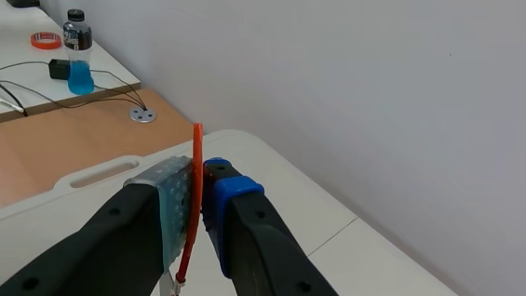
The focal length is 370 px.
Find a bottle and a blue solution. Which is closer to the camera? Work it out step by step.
Bottle: pixel (75, 30), depth ≈ 89.9 cm
Blue solution: pixel (80, 82), depth ≈ 100.2 cm
Comparison: 89.9 < 100.2
Closer to the camera: bottle
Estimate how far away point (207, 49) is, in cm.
87.5
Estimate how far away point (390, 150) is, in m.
0.627
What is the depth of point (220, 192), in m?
0.104
